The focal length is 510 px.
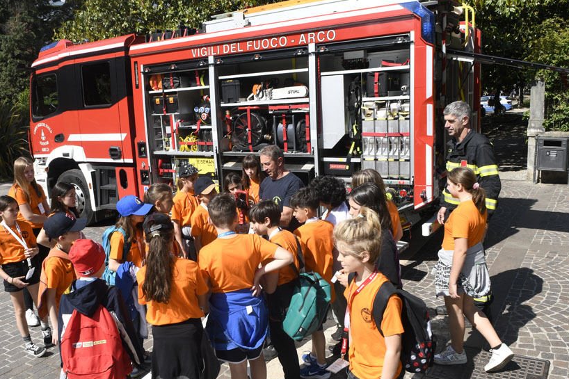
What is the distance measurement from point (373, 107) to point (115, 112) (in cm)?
467

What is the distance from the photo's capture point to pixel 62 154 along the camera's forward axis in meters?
9.44

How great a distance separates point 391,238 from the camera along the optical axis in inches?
141

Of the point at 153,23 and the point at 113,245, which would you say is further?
the point at 153,23

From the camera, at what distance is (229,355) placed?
3.33 metres

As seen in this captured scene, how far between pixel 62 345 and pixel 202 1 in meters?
13.7

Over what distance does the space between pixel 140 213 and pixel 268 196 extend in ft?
5.18

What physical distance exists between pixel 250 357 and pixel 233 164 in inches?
178

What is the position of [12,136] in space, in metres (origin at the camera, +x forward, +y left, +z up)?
(16.82, 9.15, 1.78)

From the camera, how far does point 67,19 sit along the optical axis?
1322 inches

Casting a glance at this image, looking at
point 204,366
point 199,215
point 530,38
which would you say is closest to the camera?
point 204,366

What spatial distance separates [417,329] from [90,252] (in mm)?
1934

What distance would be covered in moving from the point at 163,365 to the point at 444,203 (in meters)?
3.47

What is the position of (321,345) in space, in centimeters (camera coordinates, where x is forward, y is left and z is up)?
(404, -30, -125)

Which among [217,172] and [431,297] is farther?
[217,172]

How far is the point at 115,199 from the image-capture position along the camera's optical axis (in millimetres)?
9144

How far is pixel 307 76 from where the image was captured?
7.13 meters

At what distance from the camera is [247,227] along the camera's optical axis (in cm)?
546

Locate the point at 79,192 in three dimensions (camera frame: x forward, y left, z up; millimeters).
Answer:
(9411, 3849, -65)

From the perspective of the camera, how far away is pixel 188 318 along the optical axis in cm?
312

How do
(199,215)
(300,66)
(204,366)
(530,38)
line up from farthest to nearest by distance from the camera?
(530,38) → (300,66) → (199,215) → (204,366)

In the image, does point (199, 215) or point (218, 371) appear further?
point (199, 215)

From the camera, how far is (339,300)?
428 centimetres
